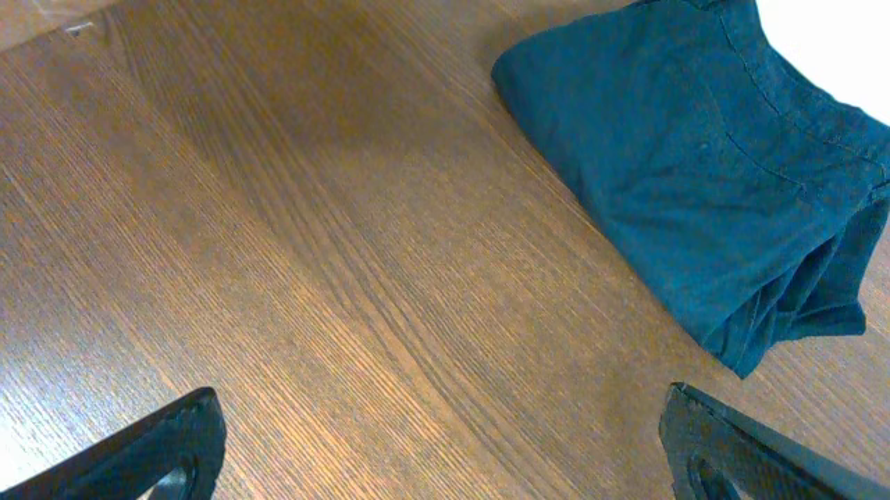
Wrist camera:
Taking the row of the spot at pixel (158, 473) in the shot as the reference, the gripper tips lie above it.
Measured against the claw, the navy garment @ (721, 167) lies right.
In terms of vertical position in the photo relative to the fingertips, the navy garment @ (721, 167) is further up.
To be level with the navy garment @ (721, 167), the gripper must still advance 244 millimetres.
